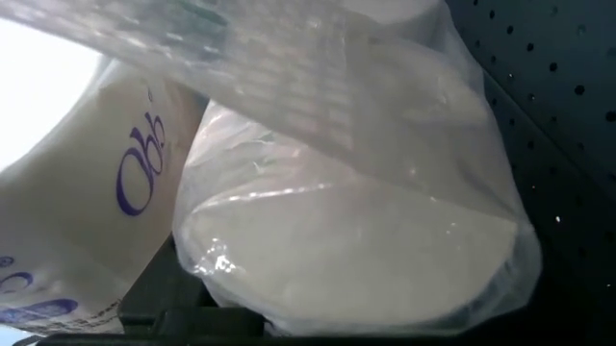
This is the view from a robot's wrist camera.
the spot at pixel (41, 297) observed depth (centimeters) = 9.1
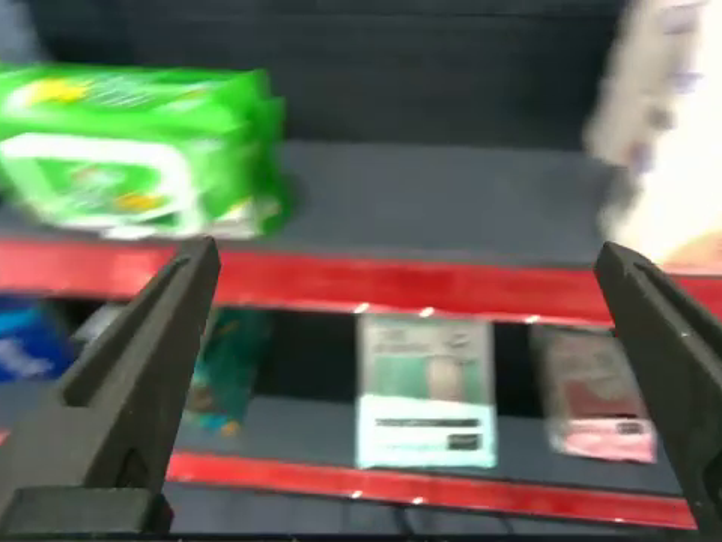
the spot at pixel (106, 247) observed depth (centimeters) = 35.7
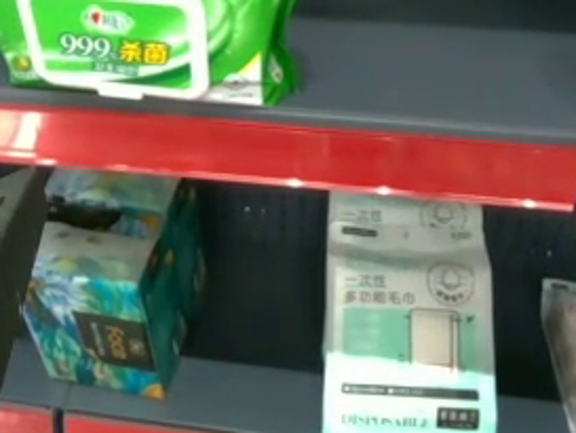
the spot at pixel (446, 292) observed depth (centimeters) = 70.9
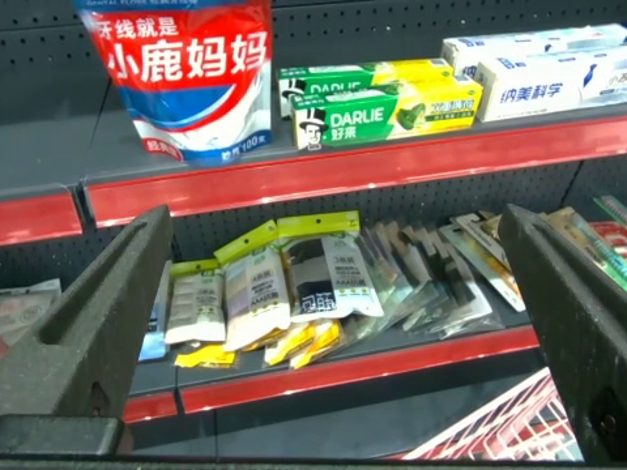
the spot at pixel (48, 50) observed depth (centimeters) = 56.2
